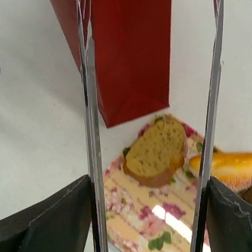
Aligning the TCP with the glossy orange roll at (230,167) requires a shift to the right.
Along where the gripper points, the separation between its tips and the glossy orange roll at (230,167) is 16 centimetres.
